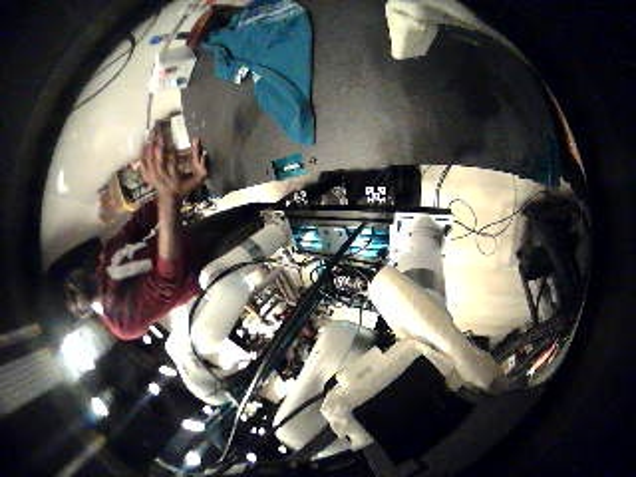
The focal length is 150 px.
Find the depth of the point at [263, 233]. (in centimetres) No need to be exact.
About 48 cm
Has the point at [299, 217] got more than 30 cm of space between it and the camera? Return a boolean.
True
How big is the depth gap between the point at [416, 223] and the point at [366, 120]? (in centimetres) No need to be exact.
About 10 cm
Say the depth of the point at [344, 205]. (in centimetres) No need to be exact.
About 40 cm
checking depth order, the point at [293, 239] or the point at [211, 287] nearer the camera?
The point at [211, 287]
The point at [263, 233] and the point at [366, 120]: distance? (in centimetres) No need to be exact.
About 43 cm
